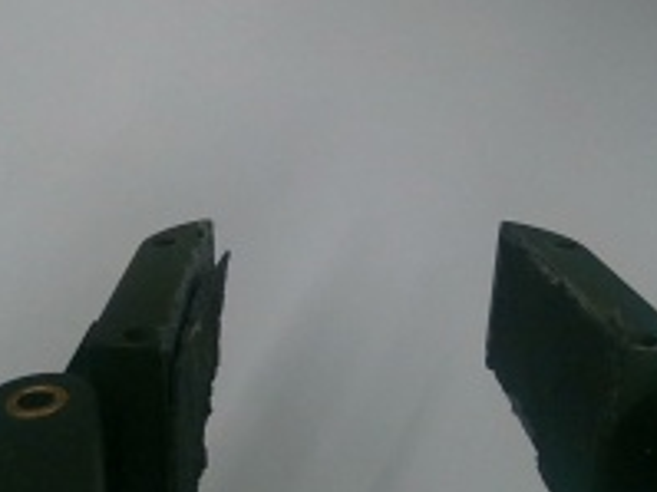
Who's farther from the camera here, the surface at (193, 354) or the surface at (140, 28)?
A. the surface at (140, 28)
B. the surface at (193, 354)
A
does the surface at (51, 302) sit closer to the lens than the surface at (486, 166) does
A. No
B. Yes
B
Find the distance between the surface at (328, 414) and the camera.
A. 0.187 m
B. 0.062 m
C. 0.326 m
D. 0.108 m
A
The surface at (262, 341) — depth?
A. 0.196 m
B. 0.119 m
A
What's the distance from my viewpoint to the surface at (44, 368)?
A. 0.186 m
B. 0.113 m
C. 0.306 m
A
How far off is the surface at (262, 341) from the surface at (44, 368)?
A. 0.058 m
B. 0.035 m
A
